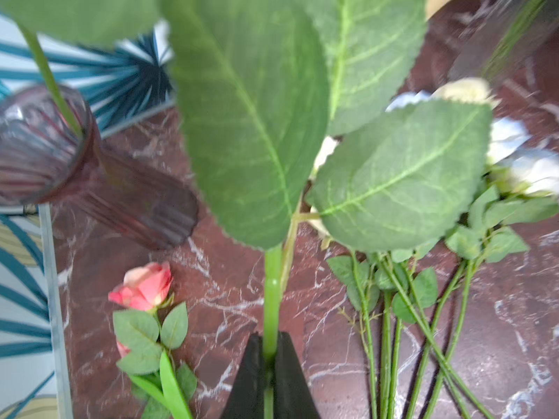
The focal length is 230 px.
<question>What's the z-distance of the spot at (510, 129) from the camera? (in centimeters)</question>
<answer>30.9</answer>
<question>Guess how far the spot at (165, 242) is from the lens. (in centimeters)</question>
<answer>32.1</answer>
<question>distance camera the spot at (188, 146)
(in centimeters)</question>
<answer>4.6</answer>
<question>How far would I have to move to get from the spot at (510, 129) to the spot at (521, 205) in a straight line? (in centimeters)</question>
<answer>9.0</answer>
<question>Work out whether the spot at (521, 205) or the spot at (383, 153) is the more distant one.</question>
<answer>spot at (521, 205)</answer>
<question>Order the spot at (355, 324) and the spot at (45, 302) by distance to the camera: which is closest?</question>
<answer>spot at (355, 324)</answer>
